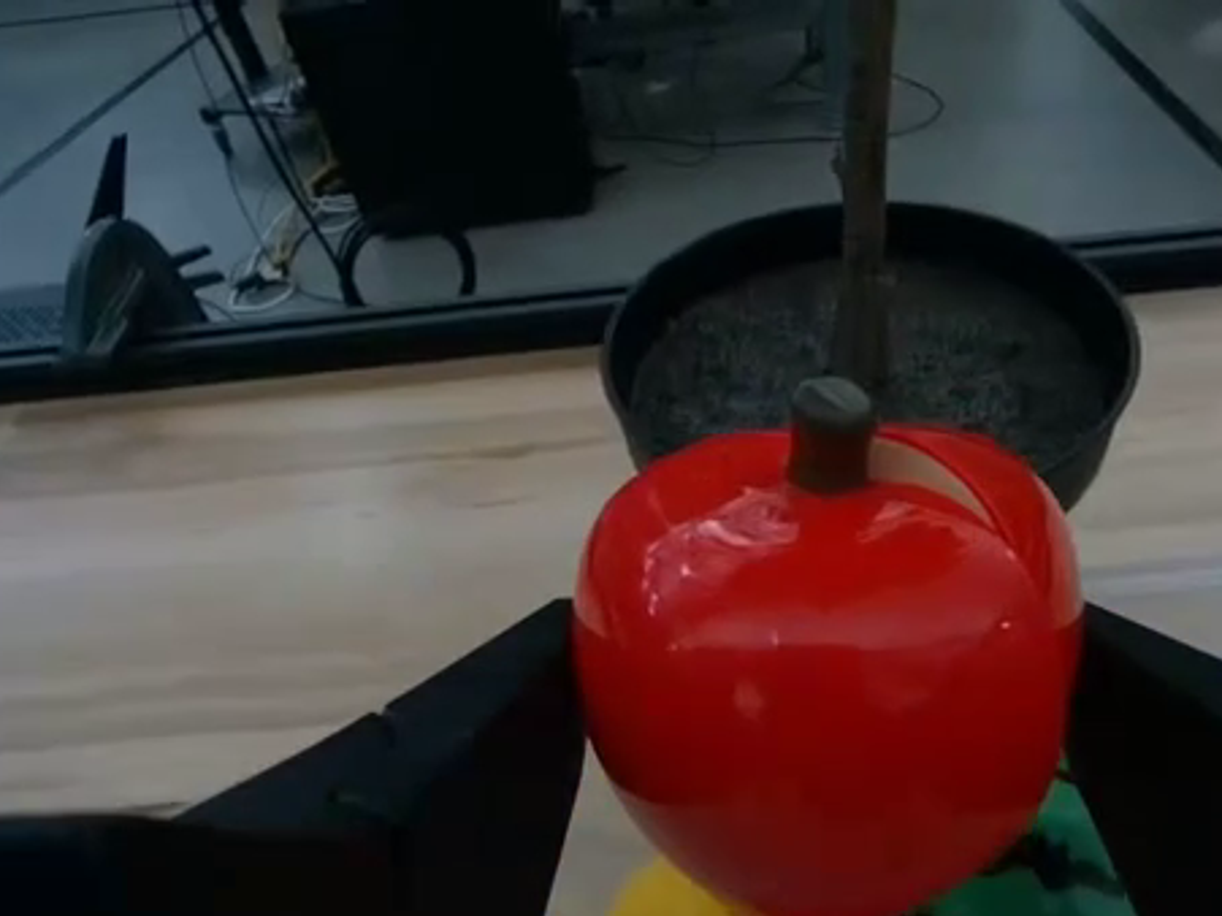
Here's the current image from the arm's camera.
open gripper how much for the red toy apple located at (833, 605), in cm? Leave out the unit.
5.0
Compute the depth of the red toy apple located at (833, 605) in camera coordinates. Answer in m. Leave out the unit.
0.077
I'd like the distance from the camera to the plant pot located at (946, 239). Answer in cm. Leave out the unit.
24.5
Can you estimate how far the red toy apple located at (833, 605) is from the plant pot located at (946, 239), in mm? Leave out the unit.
194
